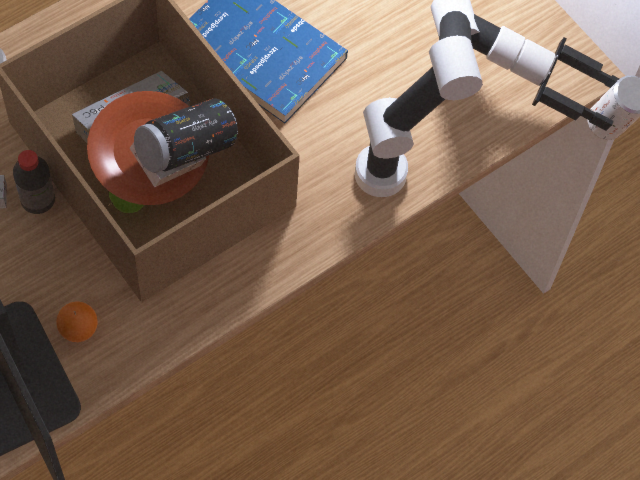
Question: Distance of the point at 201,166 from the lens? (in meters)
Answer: 2.47

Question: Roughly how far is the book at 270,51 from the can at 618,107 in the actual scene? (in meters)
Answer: 0.59

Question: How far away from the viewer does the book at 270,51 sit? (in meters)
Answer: 2.63

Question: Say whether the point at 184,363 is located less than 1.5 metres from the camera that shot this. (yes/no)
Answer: no

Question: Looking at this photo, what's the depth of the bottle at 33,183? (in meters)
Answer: 2.41

